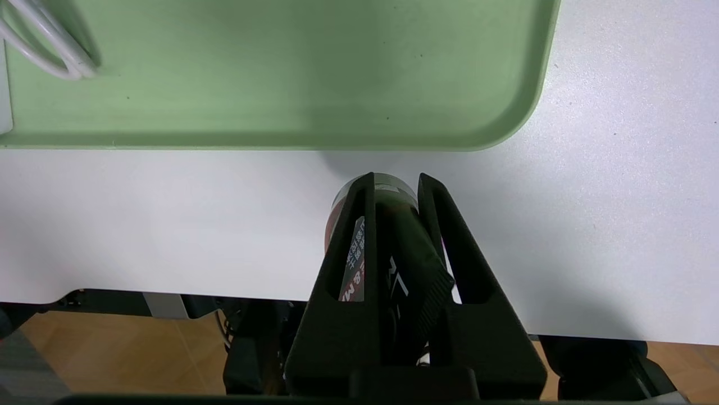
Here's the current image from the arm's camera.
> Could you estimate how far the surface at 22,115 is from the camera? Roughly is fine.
It's 0.24 m away.
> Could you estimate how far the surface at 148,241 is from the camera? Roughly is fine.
It's 0.28 m away.
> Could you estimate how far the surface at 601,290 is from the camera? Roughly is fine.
It's 0.26 m away.
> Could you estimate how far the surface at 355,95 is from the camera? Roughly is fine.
It's 0.21 m away.
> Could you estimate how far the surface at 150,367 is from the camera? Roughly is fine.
It's 1.63 m away.
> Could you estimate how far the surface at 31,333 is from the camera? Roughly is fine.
It's 1.58 m away.
